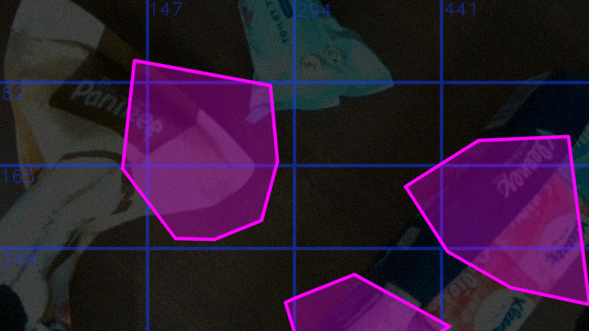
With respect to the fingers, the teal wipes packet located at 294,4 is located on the left.
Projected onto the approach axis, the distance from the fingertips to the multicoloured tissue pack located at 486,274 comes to 14.2 cm.
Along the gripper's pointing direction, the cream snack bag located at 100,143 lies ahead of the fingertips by 16.4 cm.
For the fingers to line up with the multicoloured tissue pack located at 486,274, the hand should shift 8.5 cm right.
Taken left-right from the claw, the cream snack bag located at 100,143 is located 11.0 cm left.
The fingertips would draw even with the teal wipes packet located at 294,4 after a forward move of 21.1 cm.
